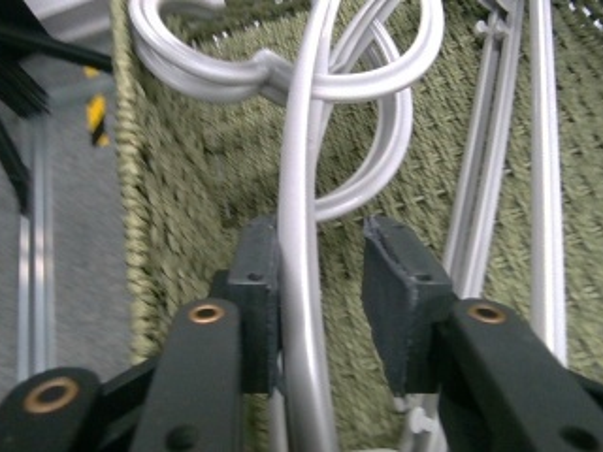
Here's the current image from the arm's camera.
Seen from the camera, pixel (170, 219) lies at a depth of 14.0 cm.
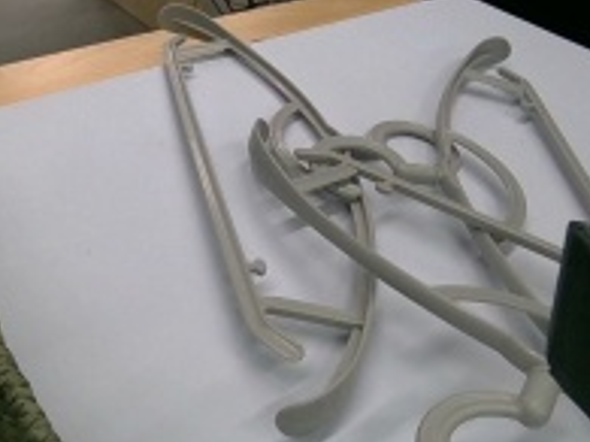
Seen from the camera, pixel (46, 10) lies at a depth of 192.8 cm.
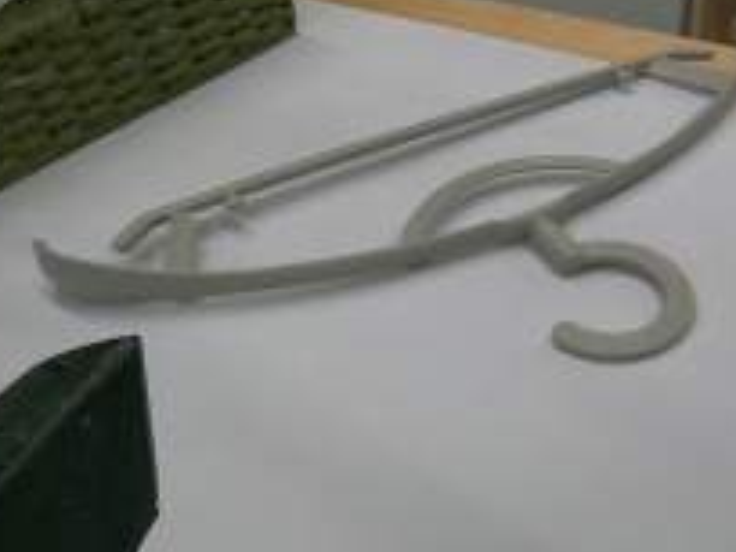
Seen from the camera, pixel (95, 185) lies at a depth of 44.1 cm.
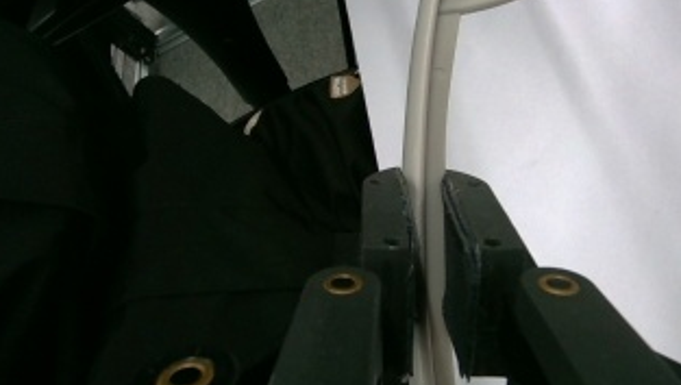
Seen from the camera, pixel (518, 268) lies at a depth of 7.5 cm.
